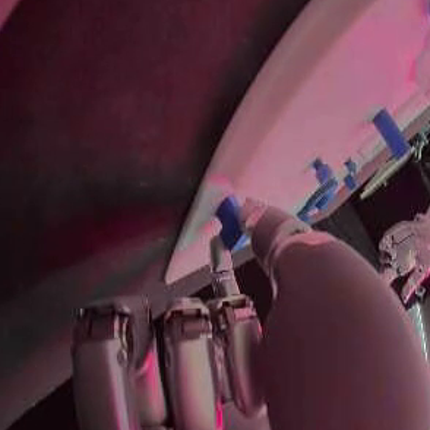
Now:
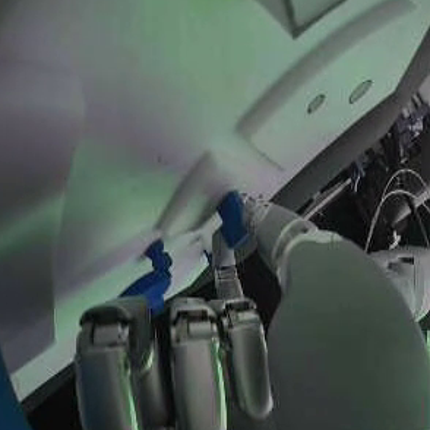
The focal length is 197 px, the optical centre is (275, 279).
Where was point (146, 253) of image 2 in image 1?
[344, 162]
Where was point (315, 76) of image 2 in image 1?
[420, 96]
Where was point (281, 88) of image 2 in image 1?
[409, 100]
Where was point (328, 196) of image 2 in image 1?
[393, 164]
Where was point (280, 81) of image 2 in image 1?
[409, 97]
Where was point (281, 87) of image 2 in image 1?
[409, 99]
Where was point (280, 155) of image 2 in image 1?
[399, 124]
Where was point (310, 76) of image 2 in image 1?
[419, 96]
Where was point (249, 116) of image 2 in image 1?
[398, 109]
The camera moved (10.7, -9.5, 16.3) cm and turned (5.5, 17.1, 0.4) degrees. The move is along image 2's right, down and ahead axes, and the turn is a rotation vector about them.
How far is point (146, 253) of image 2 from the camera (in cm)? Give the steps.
Same point in image 1: (344, 162)
Lens distortion: too large to triangulate
Depth by eye ≈ 11.9 cm
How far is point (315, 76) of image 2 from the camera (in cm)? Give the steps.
Same point in image 1: (420, 96)
Lens distortion: too large to triangulate
Depth by eye ≈ 7.4 cm
